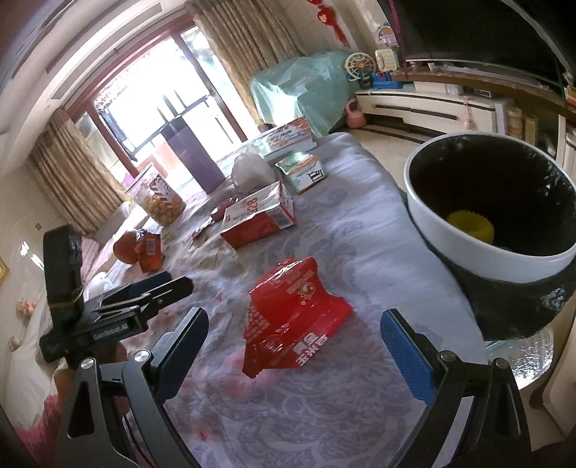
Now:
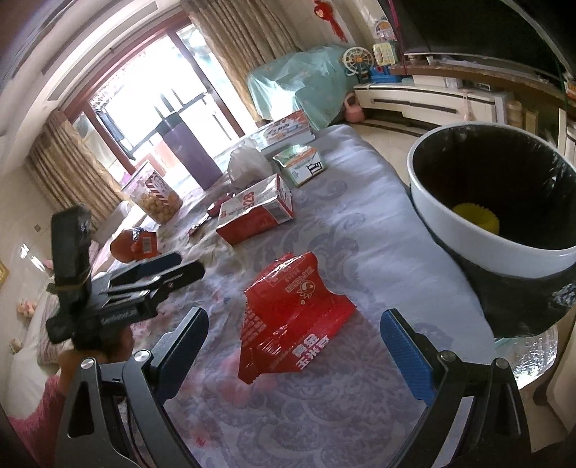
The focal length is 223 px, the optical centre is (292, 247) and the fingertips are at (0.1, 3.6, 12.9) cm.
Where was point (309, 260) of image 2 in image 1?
[310, 264]
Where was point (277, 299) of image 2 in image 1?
[279, 300]
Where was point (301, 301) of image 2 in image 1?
[301, 302]
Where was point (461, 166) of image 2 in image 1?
[457, 175]
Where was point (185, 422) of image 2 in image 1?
[188, 418]
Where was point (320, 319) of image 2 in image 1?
[320, 318]
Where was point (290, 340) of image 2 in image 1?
[291, 338]
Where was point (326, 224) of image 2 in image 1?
[326, 230]
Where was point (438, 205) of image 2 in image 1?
[431, 214]
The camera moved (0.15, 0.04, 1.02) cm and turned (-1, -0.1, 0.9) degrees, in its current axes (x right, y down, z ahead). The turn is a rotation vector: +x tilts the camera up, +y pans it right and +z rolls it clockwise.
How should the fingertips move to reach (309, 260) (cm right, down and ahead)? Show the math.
Match in image 1: (310, 264)
Lens distortion: small
Without the rotation = (310, 264) rotated by (1, 0.1, -0.9) degrees = (311, 260)
Disparity in x = 311 - 309 = 2 px, too small to triangulate
Depth ~ 11.9 cm
Right of the camera = (x - centre x) * depth / focal length = (309 - 292) * 11.9 / 223 = 0.9 cm
Down from the camera = (y - centre y) * depth / focal length = (260 - 247) * 11.9 / 223 = 0.7 cm
Offset = (right, down, depth) - fingertips = (0.9, 0.7, 11.9) - (0.1, 3.6, 12.9) = (0.8, -2.9, -1.0) cm
If I closed now, would that point be between the fingertips? no
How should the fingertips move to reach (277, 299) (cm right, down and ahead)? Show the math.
Match in image 1: (279, 300)
Lens distortion: small
Without the rotation = (279, 300) rotated by (1, 0.1, -0.9) degrees = (280, 296)
Disparity in x = 280 - 277 = 3 px, too small to triangulate
Depth ~ 11.5 cm
Right of the camera = (x - centre x) * depth / focal length = (277 - 292) * 11.5 / 223 = -0.8 cm
Down from the camera = (y - centre y) * depth / focal length = (299 - 247) * 11.5 / 223 = 2.7 cm
Offset = (right, down, depth) - fingertips = (-0.8, 2.7, 11.5) - (0.1, 3.6, 12.9) = (-0.9, -0.9, -1.4) cm
If I closed now, would that point be between the fingertips? maybe
